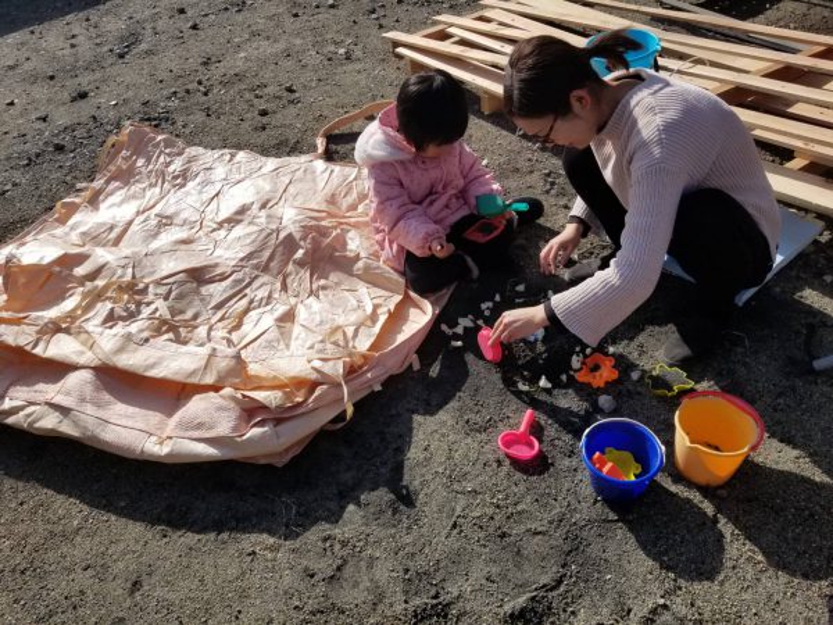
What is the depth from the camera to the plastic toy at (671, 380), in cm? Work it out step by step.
Opposite edges: (647, 382), (694, 382)
Physical span parallel to the image plane ≈ 19.1 cm
Span in pixels = 694 - 647 = 47 px
Focal length ≈ 640 px
Depth = focal length * physical span / span in pixels = 640 * 19.1 / 47 = 260.1 cm
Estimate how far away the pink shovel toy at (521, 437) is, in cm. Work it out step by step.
Opposite edges: (528, 409), (527, 463)
Physical span parallel to the image plane ≈ 20.8 cm
Span in pixels = sqrt((528 - 527)^2 + (463 - 409)^2) = 54 px
Depth = focal length * physical span / span in pixels = 640 * 20.8 / 54 = 246.5 cm
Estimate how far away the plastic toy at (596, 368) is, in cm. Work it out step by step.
Opposite edges: (574, 374), (618, 374)
Physical span parallel to the image plane ≈ 18.6 cm
Span in pixels = 618 - 574 = 44 px
Depth = focal length * physical span / span in pixels = 640 * 18.6 / 44 = 270.5 cm
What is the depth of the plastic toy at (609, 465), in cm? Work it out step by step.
Opposite edges: (593, 455), (623, 480)
Physical span parallel to the image plane ≈ 13.8 cm
Span in pixels = sqrt((623 - 593)^2 + (480 - 455)^2) = 39 px
Depth = focal length * physical span / span in pixels = 640 * 13.8 / 39 = 226.5 cm
